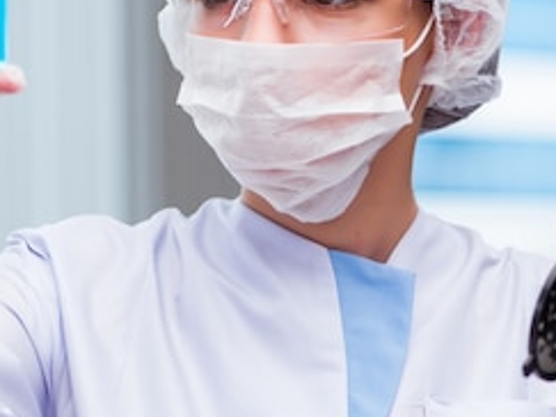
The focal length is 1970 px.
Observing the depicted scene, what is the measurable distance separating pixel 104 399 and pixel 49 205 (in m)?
1.83

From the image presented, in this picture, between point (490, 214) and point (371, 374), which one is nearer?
point (371, 374)

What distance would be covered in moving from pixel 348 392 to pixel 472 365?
0.10 meters

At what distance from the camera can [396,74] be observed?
4.65 ft

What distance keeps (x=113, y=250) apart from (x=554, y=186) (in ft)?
7.31

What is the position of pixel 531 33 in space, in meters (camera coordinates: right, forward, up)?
(0.46, 3.58, 0.32)

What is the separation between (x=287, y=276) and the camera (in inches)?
57.8

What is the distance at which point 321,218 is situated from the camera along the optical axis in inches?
57.4

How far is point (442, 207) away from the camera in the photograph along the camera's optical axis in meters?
3.50

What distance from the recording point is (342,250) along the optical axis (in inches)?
58.6

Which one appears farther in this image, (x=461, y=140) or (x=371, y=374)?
(x=461, y=140)

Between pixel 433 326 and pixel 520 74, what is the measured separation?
2155 millimetres

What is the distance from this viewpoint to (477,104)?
5.15ft

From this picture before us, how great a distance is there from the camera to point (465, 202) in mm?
3520

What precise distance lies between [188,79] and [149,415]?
0.24 meters

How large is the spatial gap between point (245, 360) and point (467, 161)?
83.3 inches

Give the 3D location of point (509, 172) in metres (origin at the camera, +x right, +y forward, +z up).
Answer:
(0.42, 3.56, 0.06)

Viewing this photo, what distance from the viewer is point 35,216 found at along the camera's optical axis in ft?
10.5

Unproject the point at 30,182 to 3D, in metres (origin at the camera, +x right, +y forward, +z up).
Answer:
(-0.40, 3.20, 0.04)

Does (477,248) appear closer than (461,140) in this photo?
Yes

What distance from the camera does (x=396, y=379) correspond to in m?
1.43
